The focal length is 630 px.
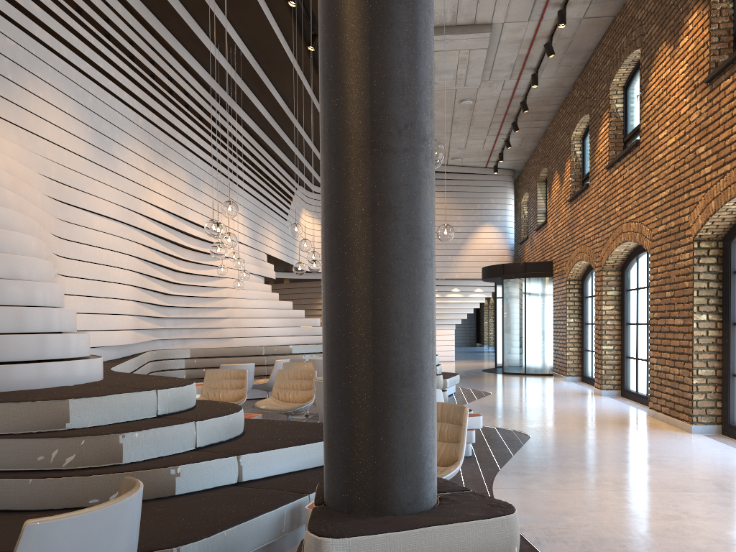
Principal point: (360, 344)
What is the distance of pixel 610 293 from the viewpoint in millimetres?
10965

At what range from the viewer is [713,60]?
6.74 metres

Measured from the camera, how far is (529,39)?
10841 mm

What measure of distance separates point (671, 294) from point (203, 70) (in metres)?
7.69

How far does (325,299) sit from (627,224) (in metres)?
8.77

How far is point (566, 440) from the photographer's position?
695 cm

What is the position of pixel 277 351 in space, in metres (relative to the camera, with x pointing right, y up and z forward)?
(-1.58, -0.14, 12.08)

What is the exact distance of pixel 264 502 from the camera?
10.8 ft

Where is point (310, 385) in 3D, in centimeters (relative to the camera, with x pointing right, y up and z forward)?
(-60, -49, 752)

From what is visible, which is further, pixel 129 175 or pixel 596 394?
pixel 596 394

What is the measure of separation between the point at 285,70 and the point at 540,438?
7863mm

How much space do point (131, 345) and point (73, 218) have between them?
2.63 m

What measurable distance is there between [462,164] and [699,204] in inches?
512

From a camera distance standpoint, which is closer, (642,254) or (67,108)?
(67,108)

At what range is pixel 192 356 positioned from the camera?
11108 mm

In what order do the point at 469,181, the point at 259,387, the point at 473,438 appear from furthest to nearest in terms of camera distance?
the point at 469,181, the point at 259,387, the point at 473,438

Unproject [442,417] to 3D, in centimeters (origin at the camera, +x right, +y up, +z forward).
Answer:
(55, -49, 426)

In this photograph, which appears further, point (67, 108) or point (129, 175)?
point (129, 175)

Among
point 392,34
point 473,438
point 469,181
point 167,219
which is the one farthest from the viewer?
point 469,181

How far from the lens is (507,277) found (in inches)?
622

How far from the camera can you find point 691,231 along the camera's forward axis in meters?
7.26

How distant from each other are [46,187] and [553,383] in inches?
415

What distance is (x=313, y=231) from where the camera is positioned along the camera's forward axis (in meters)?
18.9
